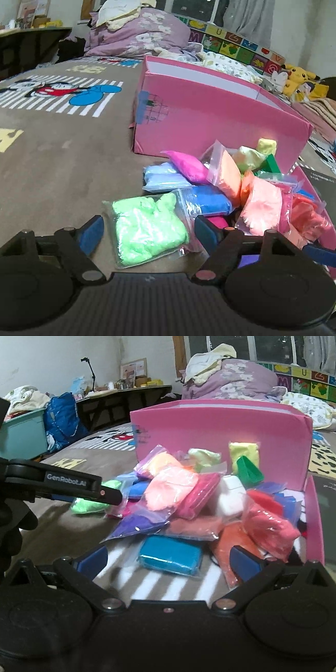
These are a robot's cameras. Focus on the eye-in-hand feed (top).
The real width of the light green bag at pixel x=148, y=227 is roughly 0.054 m.
From the lens, the open pink box at pixel x=215, y=116 is about 0.218 m away.
The vector from the open pink box at pixel x=215, y=116 to the light green bag at pixel x=148, y=227 has a length of 0.154 m.
